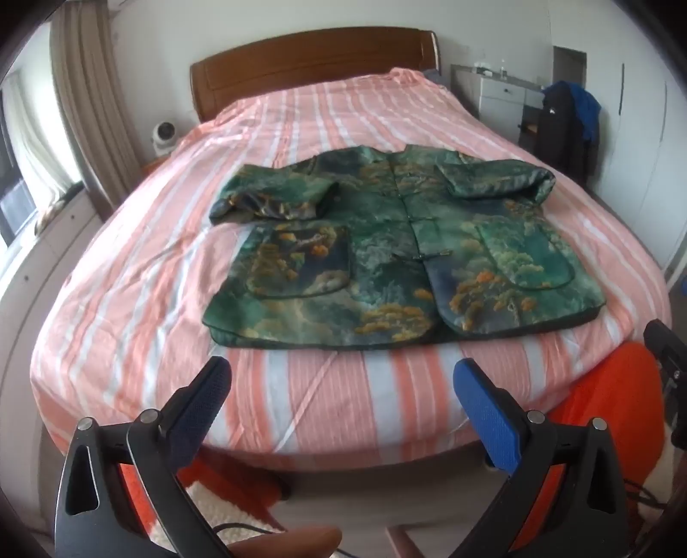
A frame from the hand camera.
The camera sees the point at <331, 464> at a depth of 22.9 cm.
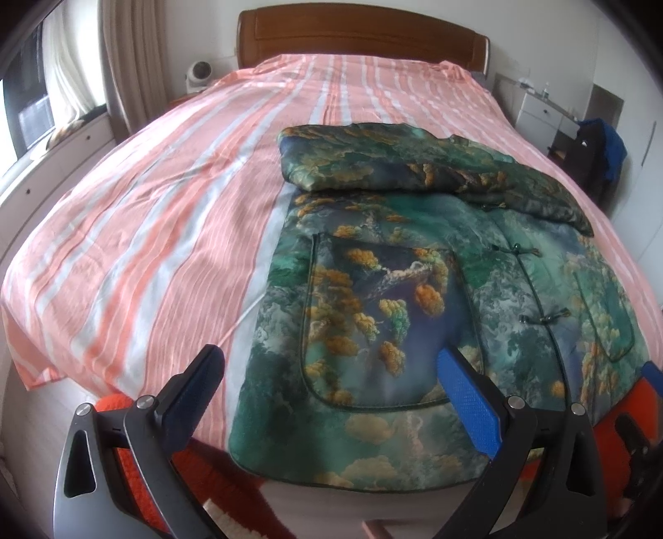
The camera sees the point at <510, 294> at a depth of 17.2 cm.
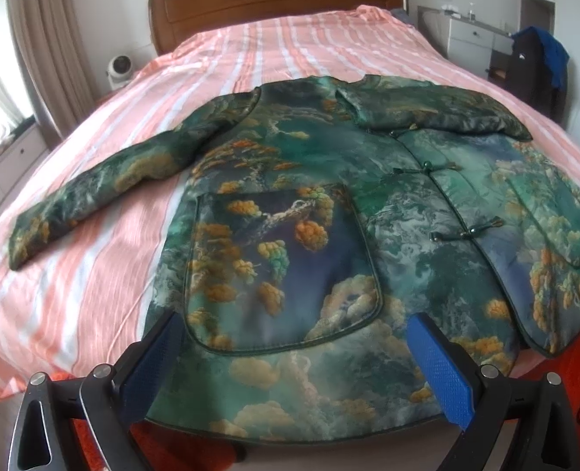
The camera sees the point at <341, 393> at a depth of 11.9 cm.
